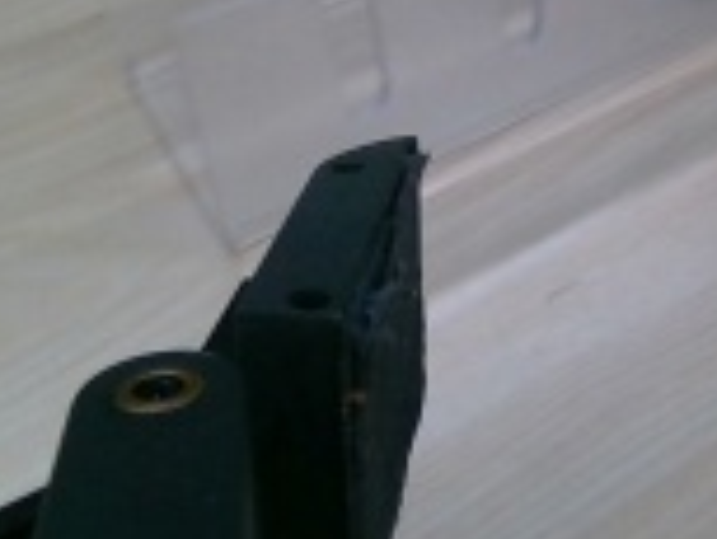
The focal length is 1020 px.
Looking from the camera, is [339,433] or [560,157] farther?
[560,157]

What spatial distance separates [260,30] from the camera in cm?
18.3

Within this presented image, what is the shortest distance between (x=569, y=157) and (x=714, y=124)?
0.128 ft

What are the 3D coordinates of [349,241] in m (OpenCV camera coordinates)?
(0.000, -0.002, 0.086)

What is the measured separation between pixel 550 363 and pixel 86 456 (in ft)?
0.491

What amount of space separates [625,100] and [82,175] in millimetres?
131

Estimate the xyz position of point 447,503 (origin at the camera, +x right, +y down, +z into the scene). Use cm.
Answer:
(1.7, 4.3, 19.2)

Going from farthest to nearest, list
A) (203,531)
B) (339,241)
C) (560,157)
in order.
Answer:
(560,157) > (339,241) > (203,531)

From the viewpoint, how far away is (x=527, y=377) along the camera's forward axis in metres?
0.206

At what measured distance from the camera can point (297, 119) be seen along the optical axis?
0.668ft

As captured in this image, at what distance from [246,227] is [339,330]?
148 mm

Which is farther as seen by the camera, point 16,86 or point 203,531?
point 16,86

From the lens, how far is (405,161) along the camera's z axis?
0.103 metres

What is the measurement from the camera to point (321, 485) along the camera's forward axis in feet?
0.259

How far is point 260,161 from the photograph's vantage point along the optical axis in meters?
0.208

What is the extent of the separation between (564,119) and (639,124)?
1.9 cm

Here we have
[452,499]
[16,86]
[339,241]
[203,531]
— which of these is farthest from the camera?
[16,86]

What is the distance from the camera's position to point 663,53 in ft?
0.827

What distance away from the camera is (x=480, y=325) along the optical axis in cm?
21.3

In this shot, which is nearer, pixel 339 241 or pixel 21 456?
pixel 339 241

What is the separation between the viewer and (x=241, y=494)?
64mm

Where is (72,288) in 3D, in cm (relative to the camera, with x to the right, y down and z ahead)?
(-5.9, 0.3, 22.8)

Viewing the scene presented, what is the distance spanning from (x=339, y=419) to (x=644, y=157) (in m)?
0.179
